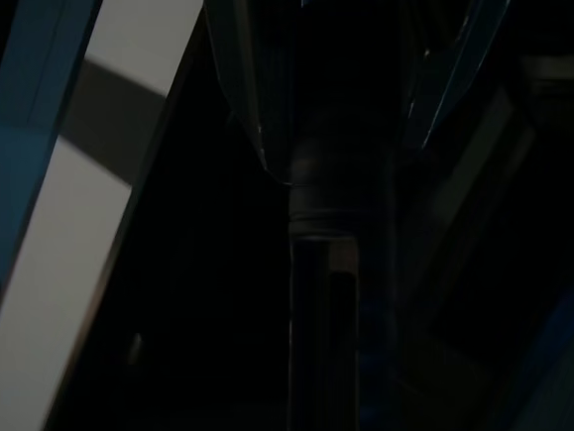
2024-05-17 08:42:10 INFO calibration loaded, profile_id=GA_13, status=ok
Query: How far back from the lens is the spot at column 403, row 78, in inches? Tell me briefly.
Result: I'd say 2.8 inches.
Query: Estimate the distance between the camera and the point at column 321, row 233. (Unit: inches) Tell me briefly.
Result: About 2.6 inches.
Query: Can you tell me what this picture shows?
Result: It is a very dark view with a gripper's jaws at the top, a dim upright shape below them, and a slanted pale band with a dark stripe on the left.
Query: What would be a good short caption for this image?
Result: Gripper jaws in a dim scene
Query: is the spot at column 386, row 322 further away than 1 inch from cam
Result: yes
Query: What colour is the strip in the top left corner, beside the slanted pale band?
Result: It is a dark blue.
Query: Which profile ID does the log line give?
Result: GA_13
